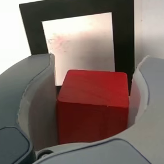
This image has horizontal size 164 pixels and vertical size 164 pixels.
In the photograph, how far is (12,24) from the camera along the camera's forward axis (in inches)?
7.88

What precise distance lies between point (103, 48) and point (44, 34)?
0.056 metres

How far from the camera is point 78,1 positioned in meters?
0.186

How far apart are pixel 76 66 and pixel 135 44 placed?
0.059 metres

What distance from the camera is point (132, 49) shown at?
20.7 cm

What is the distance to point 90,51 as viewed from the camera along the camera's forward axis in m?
0.211

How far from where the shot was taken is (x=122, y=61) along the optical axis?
0.703 feet

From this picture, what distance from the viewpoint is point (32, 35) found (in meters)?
0.205

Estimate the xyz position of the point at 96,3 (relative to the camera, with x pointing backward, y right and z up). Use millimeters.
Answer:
(-186, 12, 66)

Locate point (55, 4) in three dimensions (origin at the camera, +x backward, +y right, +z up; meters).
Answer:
(-0.189, -0.023, 0.067)

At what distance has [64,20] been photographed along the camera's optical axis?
0.196 metres

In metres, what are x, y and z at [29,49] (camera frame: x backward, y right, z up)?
(-0.213, -0.052, 0.032)

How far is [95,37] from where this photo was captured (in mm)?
203

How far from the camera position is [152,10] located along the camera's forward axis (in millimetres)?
188
